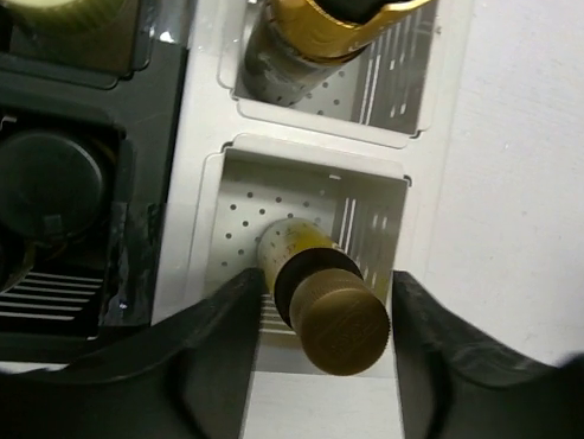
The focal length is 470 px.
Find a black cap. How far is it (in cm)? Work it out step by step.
Pixel: (46, 179)
Endpoints: (45, 131), (45, 242)
Span in pixels = 242 - 131 = 111 px
Real span: about 3.7 cm
Depth = focal length * real span / span in pixels = 470 * 3.7 / 111 = 15.7 cm
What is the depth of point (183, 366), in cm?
7.8
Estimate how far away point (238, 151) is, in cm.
17.4
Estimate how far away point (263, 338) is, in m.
0.18
